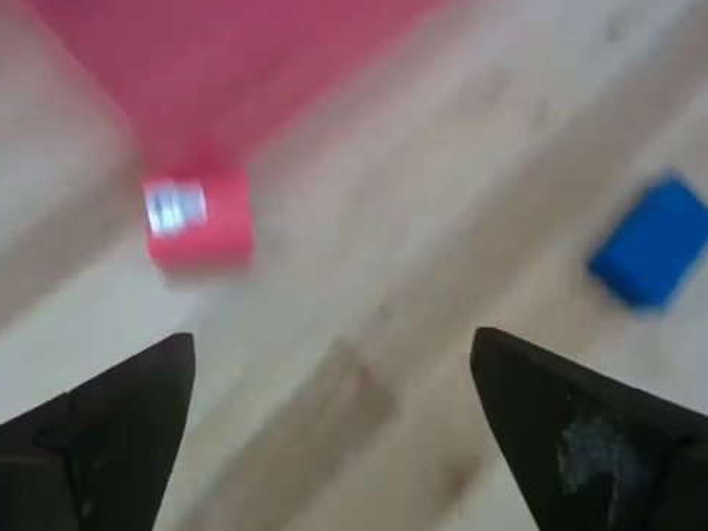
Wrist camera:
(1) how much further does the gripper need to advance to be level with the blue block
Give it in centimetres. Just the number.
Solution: 11.8
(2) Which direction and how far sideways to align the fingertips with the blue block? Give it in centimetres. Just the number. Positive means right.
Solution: +15.9
